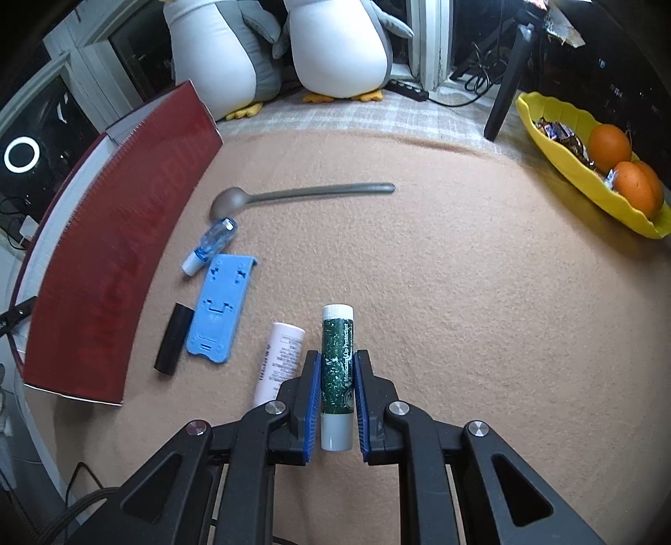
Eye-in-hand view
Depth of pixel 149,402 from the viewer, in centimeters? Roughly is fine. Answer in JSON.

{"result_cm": 15}

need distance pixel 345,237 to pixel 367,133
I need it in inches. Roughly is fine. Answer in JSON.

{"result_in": 5}

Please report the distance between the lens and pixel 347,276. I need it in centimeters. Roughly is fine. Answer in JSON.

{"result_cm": 17}

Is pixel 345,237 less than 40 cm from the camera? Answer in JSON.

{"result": true}

